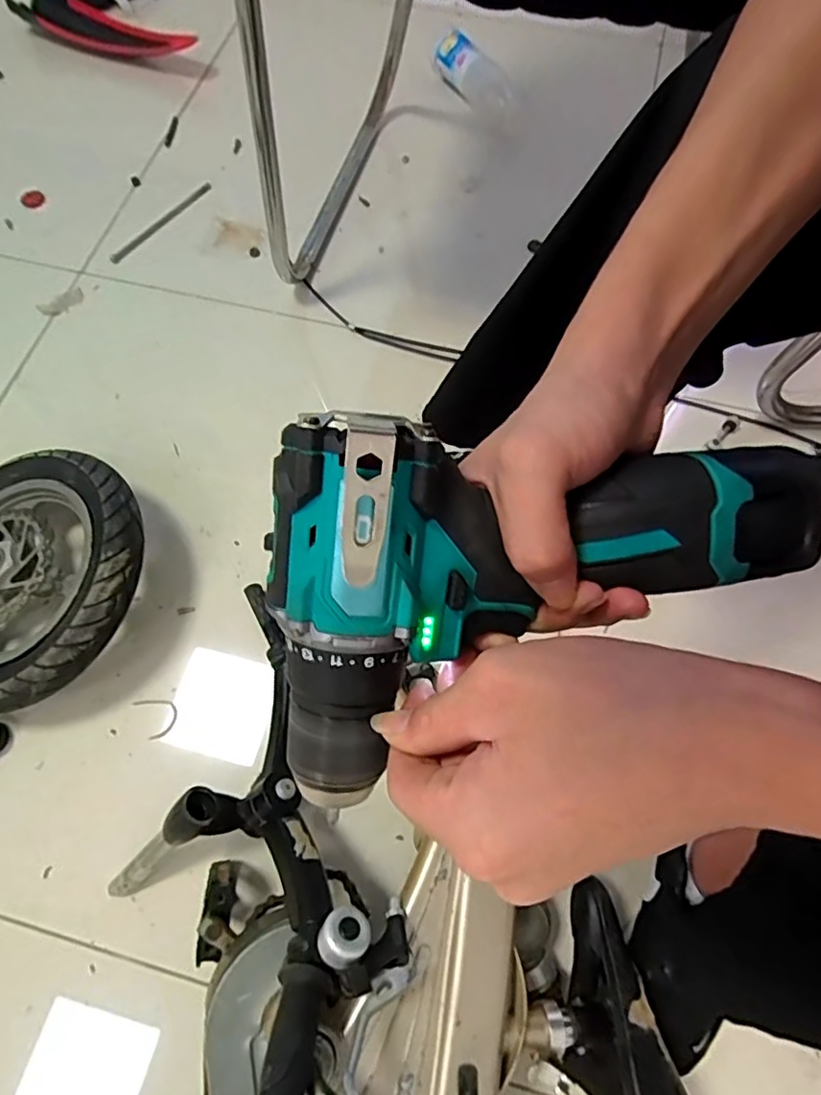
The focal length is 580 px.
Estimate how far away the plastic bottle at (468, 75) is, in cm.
104.8
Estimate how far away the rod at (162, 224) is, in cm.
92.4
